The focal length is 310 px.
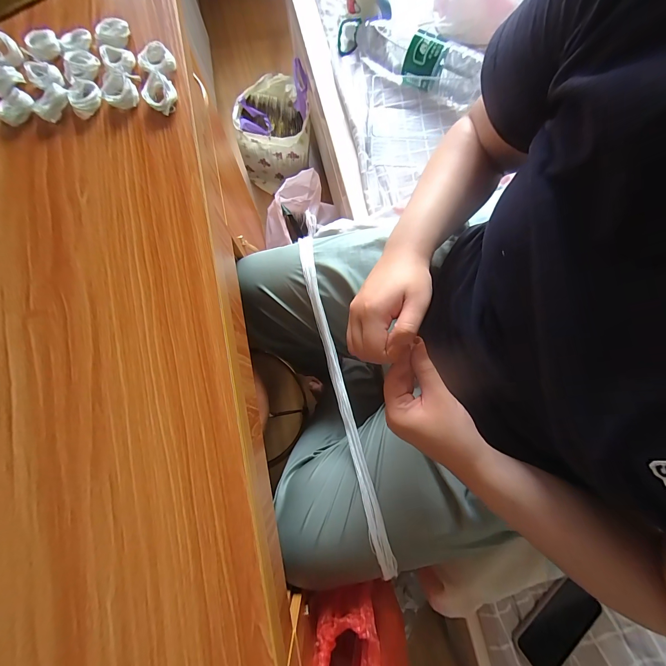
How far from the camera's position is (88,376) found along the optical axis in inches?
9.03

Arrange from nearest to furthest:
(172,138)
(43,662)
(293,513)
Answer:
(43,662) → (172,138) → (293,513)

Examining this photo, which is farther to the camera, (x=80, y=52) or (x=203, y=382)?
(x=80, y=52)

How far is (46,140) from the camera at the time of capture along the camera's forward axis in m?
0.273

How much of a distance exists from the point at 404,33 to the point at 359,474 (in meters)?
0.916

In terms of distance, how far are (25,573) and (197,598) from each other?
114 mm

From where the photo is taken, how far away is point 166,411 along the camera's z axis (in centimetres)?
22.4

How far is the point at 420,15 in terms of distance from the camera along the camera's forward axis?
2.383 feet

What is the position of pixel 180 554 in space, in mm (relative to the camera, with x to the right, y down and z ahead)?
(-102, 148, 206)

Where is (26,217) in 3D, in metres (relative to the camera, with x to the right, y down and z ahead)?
(-0.256, -0.097, 0.258)

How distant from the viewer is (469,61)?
65.5 centimetres

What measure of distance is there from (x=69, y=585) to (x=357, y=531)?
0.291 meters

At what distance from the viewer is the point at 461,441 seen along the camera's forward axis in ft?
0.923

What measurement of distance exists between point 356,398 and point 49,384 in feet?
1.711

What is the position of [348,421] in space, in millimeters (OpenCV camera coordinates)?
(22, 124, 431)

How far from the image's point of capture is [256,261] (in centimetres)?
50.7

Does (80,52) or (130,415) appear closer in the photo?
(130,415)

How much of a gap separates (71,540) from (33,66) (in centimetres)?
39.4

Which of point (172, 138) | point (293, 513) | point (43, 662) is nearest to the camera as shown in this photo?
point (43, 662)

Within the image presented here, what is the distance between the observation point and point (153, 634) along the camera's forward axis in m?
0.196

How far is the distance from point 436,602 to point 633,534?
1.073 ft

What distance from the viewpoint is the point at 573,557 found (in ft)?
0.928

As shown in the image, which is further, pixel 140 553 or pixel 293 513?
pixel 293 513
